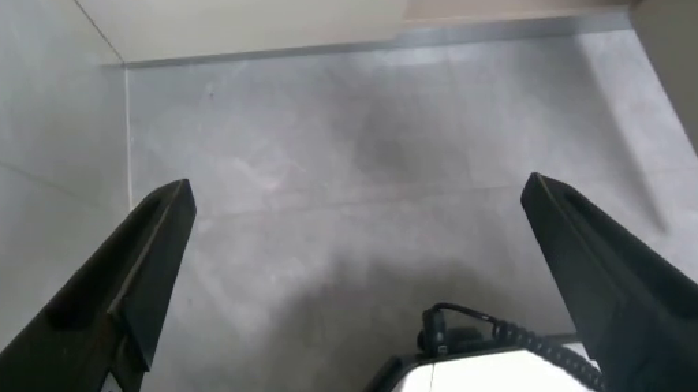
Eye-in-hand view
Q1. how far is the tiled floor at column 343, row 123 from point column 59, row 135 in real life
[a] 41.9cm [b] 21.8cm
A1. [a] 41.9cm

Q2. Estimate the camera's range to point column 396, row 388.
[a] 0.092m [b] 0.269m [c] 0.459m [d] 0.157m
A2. [c] 0.459m

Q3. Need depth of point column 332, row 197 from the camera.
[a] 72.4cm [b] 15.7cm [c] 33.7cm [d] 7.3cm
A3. [a] 72.4cm

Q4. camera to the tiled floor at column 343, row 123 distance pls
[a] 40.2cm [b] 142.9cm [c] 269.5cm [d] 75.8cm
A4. [d] 75.8cm

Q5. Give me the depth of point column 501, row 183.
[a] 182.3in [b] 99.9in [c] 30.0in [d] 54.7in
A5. [c] 30.0in

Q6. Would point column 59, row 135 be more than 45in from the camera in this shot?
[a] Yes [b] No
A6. [b] No

